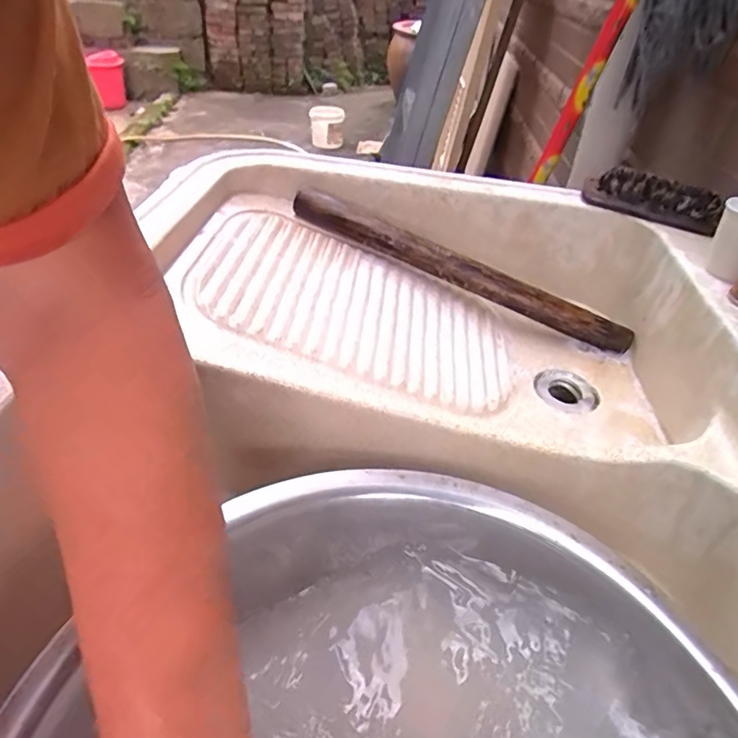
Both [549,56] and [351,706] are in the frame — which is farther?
[549,56]

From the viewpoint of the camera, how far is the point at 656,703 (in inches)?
13.14

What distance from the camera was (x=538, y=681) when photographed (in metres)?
0.33

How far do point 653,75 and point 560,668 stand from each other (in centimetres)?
69.5

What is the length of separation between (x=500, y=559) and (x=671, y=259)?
0.36 meters

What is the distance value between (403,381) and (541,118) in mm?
1327

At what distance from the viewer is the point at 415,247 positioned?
1.940 feet

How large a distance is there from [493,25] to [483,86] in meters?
0.18

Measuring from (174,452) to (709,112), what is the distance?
2.453 ft

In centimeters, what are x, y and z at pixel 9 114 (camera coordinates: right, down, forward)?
(-11.1, -7.9, 16.2)

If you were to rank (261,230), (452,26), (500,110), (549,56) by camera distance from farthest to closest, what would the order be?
(500,110) > (549,56) > (452,26) > (261,230)

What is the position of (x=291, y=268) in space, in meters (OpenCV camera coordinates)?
(-0.080, -0.104, 0.543)

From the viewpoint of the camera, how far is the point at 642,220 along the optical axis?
58.0 cm

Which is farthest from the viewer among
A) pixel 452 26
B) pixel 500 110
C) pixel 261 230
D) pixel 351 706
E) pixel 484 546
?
pixel 500 110

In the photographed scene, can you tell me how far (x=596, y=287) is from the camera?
2.058 feet

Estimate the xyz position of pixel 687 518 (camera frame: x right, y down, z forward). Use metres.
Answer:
(0.246, 0.115, 0.404)

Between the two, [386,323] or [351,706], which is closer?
[351,706]

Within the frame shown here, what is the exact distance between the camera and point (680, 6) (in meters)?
0.57

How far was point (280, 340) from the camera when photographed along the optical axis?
453mm

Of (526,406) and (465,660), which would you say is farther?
(526,406)

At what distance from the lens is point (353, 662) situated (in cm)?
34.5

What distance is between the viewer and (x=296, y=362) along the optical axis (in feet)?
1.46

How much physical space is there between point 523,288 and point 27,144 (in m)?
0.49
